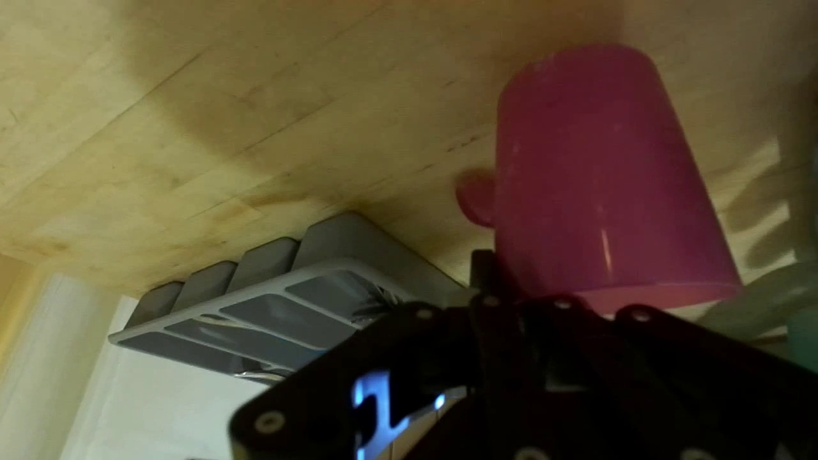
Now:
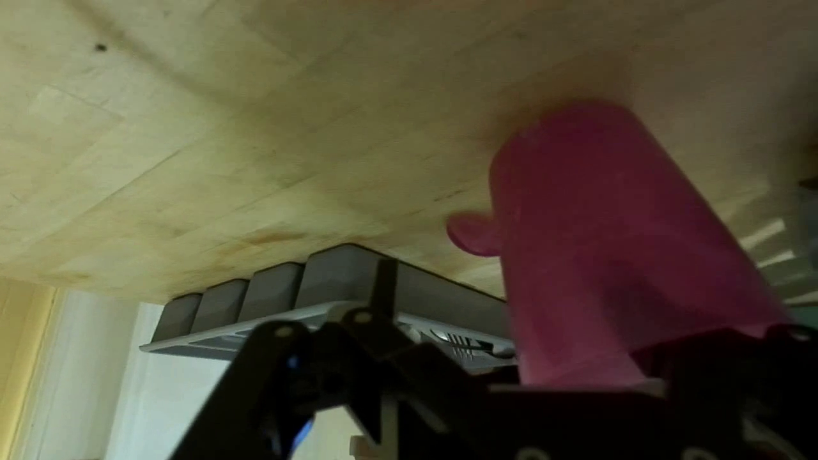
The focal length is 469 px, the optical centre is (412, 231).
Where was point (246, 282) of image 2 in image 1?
[235, 264]
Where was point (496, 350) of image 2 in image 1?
hidden
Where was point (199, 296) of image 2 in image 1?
[181, 284]
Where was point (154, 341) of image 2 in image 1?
[128, 327]
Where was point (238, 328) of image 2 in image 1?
[225, 301]
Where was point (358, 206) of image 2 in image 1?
[369, 153]
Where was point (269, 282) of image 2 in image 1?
[261, 257]
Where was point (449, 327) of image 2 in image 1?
hidden
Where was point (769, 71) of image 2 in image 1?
out of view
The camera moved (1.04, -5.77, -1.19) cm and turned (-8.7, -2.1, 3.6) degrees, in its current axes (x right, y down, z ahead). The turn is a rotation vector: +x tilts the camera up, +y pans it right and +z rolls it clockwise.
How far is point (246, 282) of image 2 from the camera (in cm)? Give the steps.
Same point in image 1: (235, 264)
Lens distortion: small
With the camera's turn undone = (235, 264) rotated by (8.7, 2.1, -3.6) degrees = (255, 203)
Disparity in y = 203 − 282 = -79 px
Pixels from centre = 203 − 231 = -28 px
Depth = (focal length × move down − pixels from centre × move ahead) ÷ disparity = (469 × (-5.77) − (-28) × (-1.19)) ÷ (-79) = (-2706.13 − 33.32) ÷ (-79) = -2739.45 ÷ (-79) = 34.7 cm
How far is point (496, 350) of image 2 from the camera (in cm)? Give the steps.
Same point in image 1: hidden, so can't triangulate
Depth ≈ 43.2 cm
